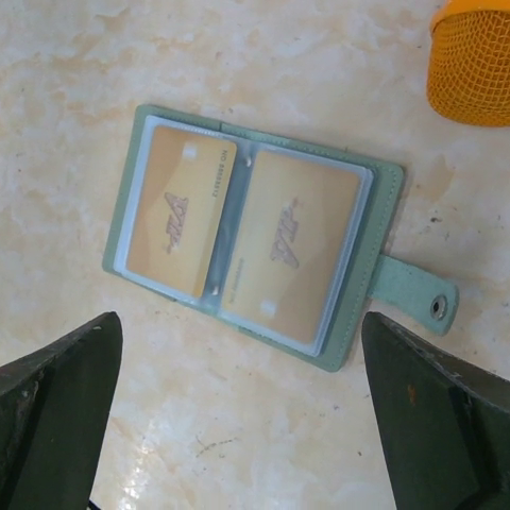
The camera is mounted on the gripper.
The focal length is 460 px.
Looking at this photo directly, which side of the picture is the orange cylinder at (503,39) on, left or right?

right

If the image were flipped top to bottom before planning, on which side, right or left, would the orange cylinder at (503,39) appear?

right

